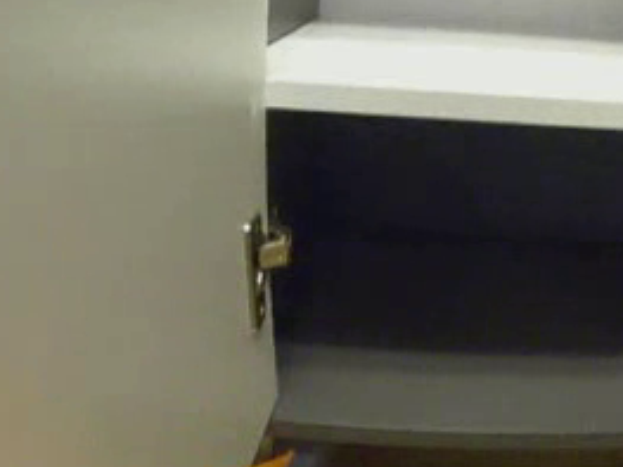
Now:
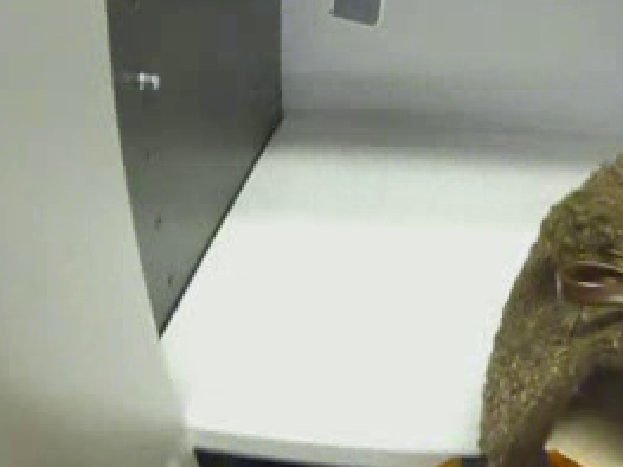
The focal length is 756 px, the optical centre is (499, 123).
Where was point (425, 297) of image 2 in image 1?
[433, 61]
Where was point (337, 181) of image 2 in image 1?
[363, 33]
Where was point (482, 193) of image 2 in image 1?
[475, 42]
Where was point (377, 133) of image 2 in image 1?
[393, 24]
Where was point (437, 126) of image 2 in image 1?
[439, 22]
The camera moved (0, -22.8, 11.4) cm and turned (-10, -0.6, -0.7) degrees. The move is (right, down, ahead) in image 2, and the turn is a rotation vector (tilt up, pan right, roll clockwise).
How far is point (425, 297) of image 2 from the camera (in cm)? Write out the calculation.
Same point in image 1: (433, 61)
Lens distortion: too large to triangulate
Depth ≈ 36.2 cm
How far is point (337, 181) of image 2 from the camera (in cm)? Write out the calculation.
Same point in image 1: (363, 33)
Lens distortion: too large to triangulate
Depth ≈ 46.5 cm
